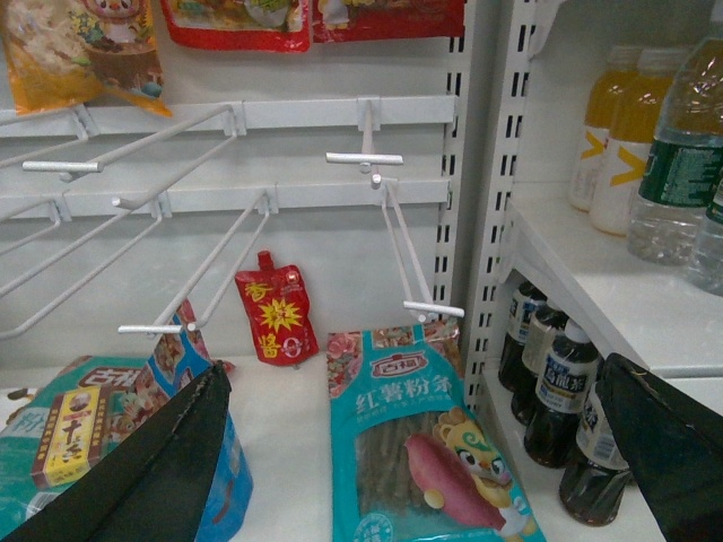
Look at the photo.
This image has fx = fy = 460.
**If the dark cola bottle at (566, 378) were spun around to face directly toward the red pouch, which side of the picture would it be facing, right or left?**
left

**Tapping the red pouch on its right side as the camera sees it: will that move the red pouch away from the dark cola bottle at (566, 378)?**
yes

